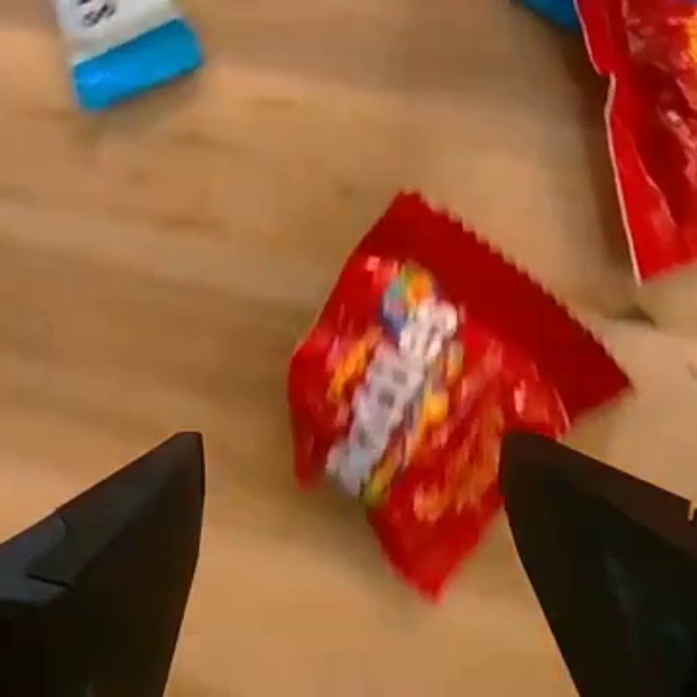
Operator: If I tell someone standing where the camera is to look left of the blue-and-white candy seen at (119,47) to find the lone red candy packet seen at (442,419), is that correct advice?
Robot: no
Operator: Which way, right or left, would the lone red candy packet seen at (442,419) travel in the picture if someone kicked it straight away from the blue-and-white candy seen at (119,47)?
Robot: right
Operator: Which side of the photo, bottom or top, should a crop start from so that the lone red candy packet seen at (442,419) disappears before the blue-and-white candy seen at (119,47)?
Robot: bottom
